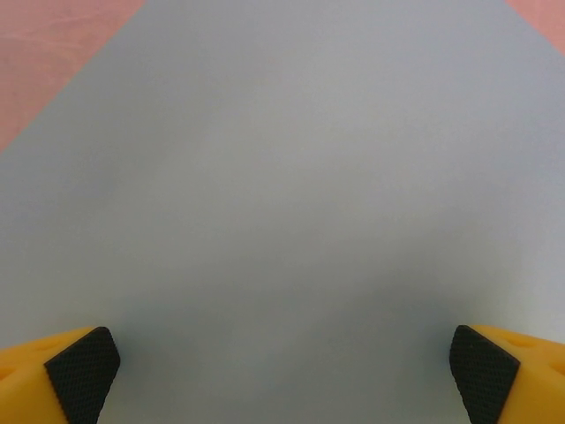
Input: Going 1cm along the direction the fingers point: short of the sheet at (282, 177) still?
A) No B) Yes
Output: B
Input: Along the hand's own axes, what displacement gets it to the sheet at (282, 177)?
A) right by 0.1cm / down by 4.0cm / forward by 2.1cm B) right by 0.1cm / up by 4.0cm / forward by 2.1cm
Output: B
